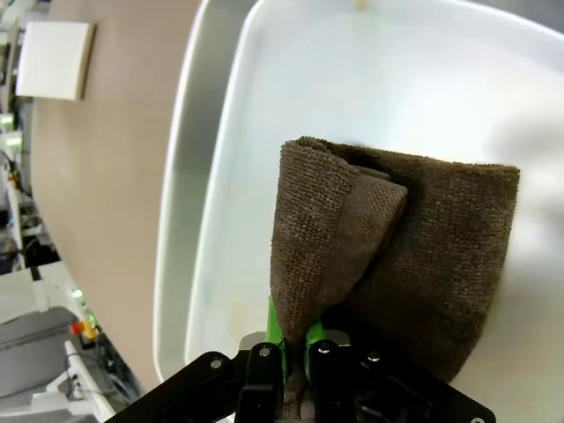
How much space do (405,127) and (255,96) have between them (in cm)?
8.7

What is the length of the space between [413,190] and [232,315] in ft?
0.49

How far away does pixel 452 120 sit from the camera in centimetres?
11.4

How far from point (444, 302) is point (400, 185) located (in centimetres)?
4.7

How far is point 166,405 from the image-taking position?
74mm

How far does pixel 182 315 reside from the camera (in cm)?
24.0

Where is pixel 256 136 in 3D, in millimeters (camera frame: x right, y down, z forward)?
(-15, -46, 176)

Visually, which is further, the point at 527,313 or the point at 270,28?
the point at 270,28

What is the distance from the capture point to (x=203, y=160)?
195mm

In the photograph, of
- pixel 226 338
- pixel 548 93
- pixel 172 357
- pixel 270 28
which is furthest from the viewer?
pixel 172 357

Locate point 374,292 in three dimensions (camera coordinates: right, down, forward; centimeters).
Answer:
(3.7, 2.9, 12.4)

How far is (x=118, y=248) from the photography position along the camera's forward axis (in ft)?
1.06

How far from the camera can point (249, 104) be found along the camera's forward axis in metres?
0.17

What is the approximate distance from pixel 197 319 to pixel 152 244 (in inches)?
3.19

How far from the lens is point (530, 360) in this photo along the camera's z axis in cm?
10.1

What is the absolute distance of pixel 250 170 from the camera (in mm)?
182

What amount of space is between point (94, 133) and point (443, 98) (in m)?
0.37

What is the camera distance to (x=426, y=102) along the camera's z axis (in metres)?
0.12

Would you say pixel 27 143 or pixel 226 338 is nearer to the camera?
pixel 226 338

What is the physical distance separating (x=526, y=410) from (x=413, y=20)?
0.19 m

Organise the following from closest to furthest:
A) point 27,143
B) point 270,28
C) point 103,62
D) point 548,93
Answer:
1. point 548,93
2. point 270,28
3. point 103,62
4. point 27,143

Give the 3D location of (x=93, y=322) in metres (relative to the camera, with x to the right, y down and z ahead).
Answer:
(-0.505, 0.278, 0.733)

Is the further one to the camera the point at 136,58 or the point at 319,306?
the point at 136,58
